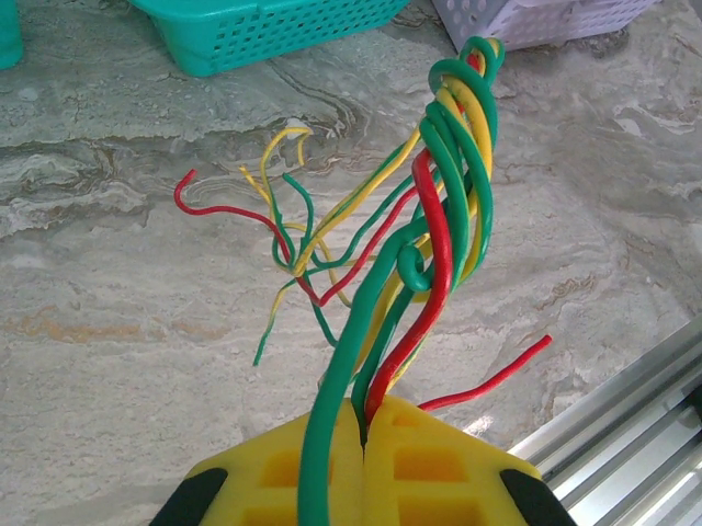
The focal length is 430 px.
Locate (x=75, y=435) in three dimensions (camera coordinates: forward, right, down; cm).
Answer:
(24.3, -16.0, 9.8)

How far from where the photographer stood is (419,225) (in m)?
0.081

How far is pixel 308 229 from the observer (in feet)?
0.992

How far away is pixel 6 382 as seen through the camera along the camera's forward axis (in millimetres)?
239

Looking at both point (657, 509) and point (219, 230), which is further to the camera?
point (657, 509)

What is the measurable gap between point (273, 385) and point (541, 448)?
0.212 meters

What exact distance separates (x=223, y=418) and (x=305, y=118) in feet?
0.747

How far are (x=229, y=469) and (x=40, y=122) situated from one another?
12.35 inches

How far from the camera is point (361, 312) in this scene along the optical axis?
7.5 cm

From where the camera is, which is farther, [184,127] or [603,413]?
[603,413]

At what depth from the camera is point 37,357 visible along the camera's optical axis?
0.247 meters

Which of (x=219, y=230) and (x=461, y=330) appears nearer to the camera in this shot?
(x=219, y=230)

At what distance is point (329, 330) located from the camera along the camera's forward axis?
0.991 ft

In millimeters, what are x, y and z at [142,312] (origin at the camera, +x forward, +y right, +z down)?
(270, -135, 31)

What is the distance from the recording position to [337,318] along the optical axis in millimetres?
307

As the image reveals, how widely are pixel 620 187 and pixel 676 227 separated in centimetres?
7.6

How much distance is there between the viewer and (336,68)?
0.362m
